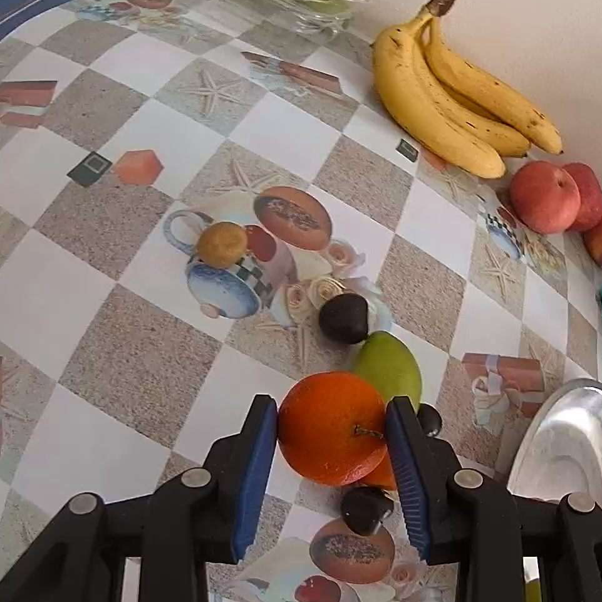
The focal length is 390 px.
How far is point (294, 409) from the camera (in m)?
0.119
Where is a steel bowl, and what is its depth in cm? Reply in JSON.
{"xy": [579, 443], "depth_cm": 27.9}
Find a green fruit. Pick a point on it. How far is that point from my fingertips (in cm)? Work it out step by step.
Where the fingertips would meet: pixel (326, 404), depth ≈ 13.1 cm
Green fruit: pixel (384, 361), depth ≈ 19.5 cm
Ahead = object depth − fingertip depth = 19.5 − 13.1 = 6.4 cm
Right of the fingertips ≈ 3.0 cm
Down from the fingertips ≈ -0.5 cm
Straight-line distance = √(ahead² + right² + down²) = √(6.4² + 3.0² + (-0.5)²) = 7.1 cm
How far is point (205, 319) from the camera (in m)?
0.197
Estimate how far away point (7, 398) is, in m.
0.139
